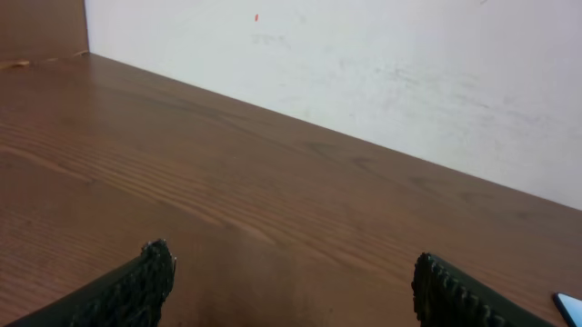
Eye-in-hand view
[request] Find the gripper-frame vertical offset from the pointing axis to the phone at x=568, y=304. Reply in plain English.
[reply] For the arm to point straight at the phone at x=568, y=304, its up/down shift in gripper coordinates is 0.231 meters down.
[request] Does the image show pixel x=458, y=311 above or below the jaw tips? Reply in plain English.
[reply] Pixel x=458, y=311 appears below the jaw tips in the image.
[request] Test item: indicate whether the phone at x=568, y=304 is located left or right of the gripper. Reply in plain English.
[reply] For alignment with the phone at x=568, y=304, the direction of travel is right.
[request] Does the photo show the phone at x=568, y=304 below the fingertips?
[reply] Yes.
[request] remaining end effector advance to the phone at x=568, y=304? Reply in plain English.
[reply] The forward distance from the fingertips along the approach axis to the phone at x=568, y=304 is 0.170 meters.
